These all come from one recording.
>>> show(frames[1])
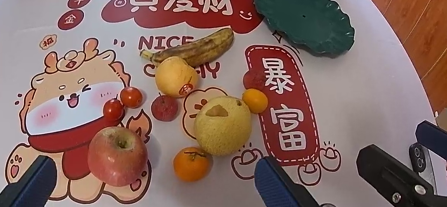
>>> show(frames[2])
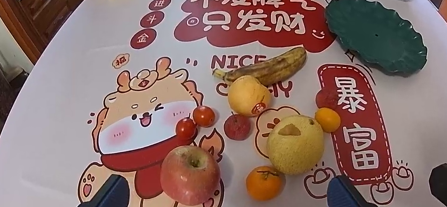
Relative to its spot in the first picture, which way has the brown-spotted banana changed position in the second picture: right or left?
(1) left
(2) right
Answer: 2
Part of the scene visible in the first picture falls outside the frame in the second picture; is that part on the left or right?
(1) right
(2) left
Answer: 1
